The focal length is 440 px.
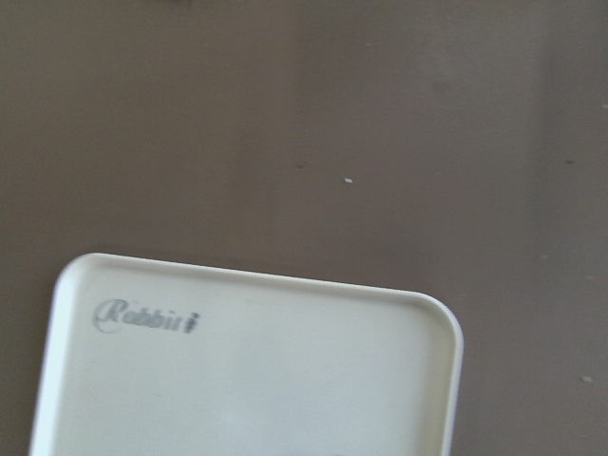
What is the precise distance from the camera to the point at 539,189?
299mm

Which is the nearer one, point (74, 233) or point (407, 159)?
point (407, 159)

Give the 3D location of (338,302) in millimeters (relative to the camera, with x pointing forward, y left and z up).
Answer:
(317, -24, -55)

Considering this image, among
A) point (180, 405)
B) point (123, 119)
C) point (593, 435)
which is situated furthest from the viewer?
point (123, 119)

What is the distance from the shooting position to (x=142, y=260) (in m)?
0.338

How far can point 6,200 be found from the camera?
0.374 meters

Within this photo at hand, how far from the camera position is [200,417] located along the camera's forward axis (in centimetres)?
33.0

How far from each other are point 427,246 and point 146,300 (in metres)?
0.217

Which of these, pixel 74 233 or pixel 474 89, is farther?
pixel 74 233

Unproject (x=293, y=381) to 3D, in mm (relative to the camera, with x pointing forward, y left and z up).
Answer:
(319, 9, -113)

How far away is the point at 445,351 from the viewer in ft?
0.988

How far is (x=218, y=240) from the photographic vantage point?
13.29 inches

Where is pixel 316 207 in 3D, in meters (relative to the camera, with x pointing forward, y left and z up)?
(0.325, -0.009, 0.014)

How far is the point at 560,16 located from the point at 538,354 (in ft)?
0.762

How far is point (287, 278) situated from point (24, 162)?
0.819 feet

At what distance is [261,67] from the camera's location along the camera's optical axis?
33.9 centimetres

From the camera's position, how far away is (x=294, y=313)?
32.2 centimetres

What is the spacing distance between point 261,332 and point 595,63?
0.298m

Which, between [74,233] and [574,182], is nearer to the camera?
[574,182]

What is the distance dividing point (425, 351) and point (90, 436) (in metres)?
0.268

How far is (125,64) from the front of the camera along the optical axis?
0.361 meters

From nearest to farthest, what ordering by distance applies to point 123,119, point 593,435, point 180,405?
point 593,435 < point 180,405 < point 123,119

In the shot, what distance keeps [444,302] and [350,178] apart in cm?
11.0
